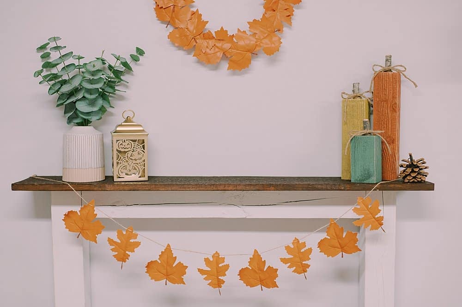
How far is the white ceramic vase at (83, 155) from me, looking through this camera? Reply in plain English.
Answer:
The scene depth at the white ceramic vase at (83, 155) is 1.67 meters.
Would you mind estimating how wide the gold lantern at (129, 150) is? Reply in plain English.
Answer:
The real width of the gold lantern at (129, 150) is roughly 0.09 meters.
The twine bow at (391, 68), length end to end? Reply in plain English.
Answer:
The estimate for the length of the twine bow at (391, 68) is 0.11 meters.
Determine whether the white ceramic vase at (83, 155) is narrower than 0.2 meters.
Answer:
Yes
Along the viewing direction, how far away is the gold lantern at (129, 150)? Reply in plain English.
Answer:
From the viewpoint of this photo, the gold lantern at (129, 150) is 1.67 meters away.
